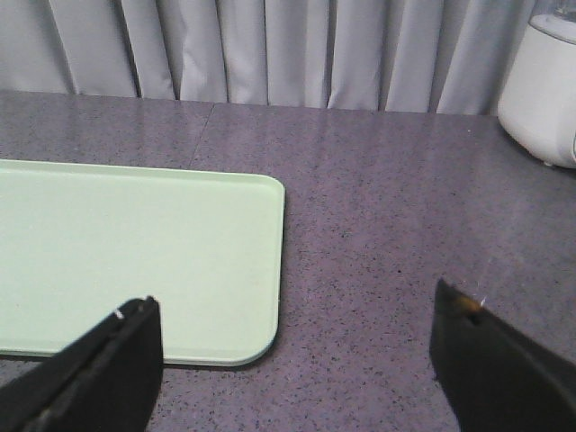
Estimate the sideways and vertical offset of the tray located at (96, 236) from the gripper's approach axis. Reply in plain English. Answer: Go 7.5in left and 4.3in down.
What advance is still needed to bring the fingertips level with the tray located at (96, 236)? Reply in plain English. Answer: 11.7in ahead.
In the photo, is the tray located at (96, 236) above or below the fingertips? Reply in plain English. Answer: In the photo, the tray located at (96, 236) is above the fingertips.
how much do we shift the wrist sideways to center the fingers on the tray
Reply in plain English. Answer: 7.5in left, roughly.
